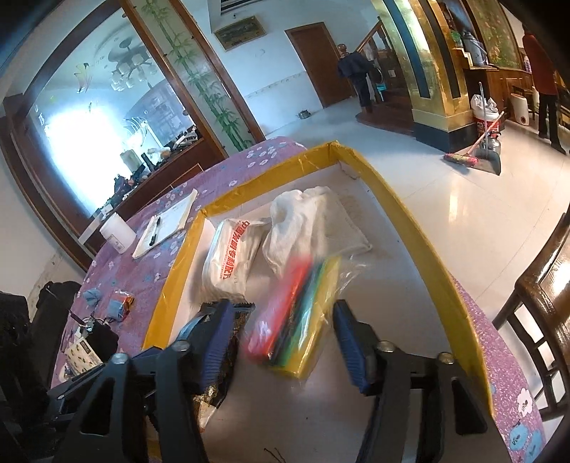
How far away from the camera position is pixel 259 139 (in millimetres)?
1215

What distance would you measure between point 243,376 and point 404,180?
165.6 centimetres

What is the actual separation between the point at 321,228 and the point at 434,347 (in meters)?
0.140

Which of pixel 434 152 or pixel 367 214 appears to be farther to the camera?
pixel 434 152

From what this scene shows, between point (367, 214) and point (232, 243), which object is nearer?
point (367, 214)

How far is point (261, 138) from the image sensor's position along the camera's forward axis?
118.7 cm

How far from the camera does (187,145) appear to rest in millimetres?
1081

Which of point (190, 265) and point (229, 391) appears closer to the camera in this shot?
point (229, 391)

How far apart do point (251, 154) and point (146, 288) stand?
45.6 cm

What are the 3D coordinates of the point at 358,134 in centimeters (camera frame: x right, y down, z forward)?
(95.1, -137.2, 230.8)

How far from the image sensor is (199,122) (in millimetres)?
1008

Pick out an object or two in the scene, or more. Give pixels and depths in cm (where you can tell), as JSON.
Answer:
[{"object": "crumpled white bag", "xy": [299, 221], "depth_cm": 20.2}, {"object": "wooden chair", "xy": [534, 321]}, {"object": "white printed plastic bag", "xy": [228, 256], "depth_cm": 21.9}]

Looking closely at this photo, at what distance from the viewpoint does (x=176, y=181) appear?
3.737 feet

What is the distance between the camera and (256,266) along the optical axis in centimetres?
21.8

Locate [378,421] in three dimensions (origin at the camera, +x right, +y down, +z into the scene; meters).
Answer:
(0.027, 0.048, 0.041)

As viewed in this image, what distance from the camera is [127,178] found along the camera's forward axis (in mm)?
1154

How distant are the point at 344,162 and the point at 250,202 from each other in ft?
0.468

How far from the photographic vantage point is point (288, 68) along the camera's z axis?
3361 mm
